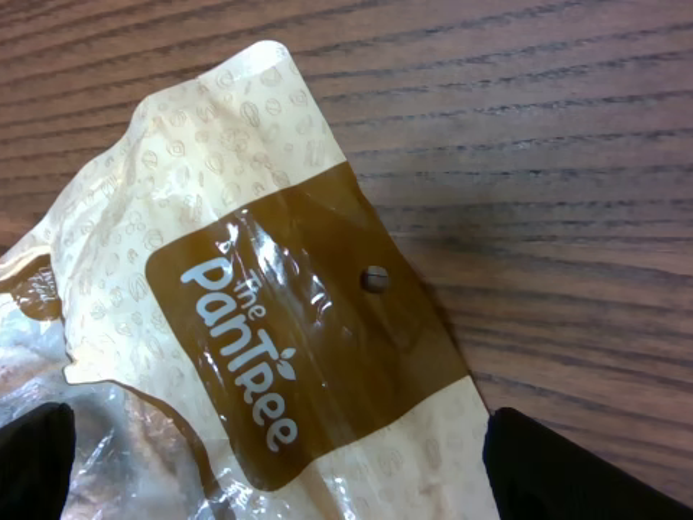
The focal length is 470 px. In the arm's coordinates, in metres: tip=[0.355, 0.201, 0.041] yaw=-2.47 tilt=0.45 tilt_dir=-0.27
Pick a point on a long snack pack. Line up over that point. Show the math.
Long snack pack: pixel (266, 374)
Going straight down, the gripper lands at: (313, 383)
Error right in the picture ≈ -0.012 m
Error up in the picture ≈ 0.002 m
Picture right, in the arm's axes = (cos(yaw), sin(yaw)) = (cos(-2.47), sin(-2.47)) = (-0.783, -0.622)
Picture up, in the arm's axes = (-sin(yaw), cos(yaw)) = (0.622, -0.783)
Move = error right × picture right + error up × picture up = -0.012 × (-0.783, -0.622) + 0.002 × (0.622, -0.783) = (0.011, 0.006) m
Target = tip + move = (0.355, 0.201) + (0.011, 0.006) = (0.366, 0.207) m
Length of the move = √(0.011² + 0.006²) = 0.013 m
Lined up before moving (within 0.02 m)? 0.013 < 0.02, so yes
